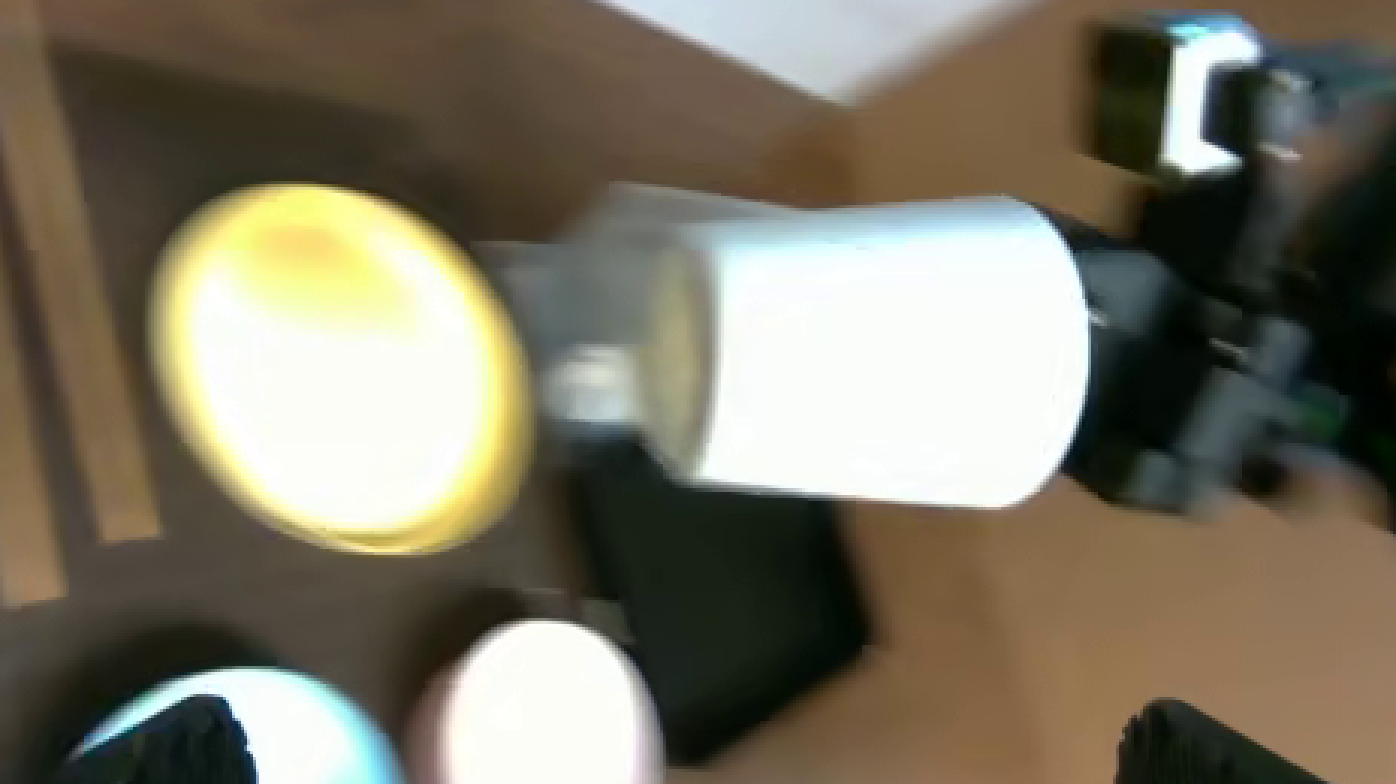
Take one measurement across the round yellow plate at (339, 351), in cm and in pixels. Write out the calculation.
Real size ≈ 17.9 cm
Edges: (342, 191), (342, 547)
Size in the image = 547 - 191 = 356 px
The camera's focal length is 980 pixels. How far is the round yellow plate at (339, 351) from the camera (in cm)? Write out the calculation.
Depth = focal length * real size / size in the image = 980 * 17.9 / 356 = 49.3 cm
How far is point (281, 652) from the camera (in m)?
0.41
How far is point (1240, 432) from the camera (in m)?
0.26
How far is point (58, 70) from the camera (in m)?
0.42
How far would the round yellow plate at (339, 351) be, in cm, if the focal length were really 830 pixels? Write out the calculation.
Depth = focal length * real size / size in the image = 830 * 17.9 / 356 = 41.7 cm
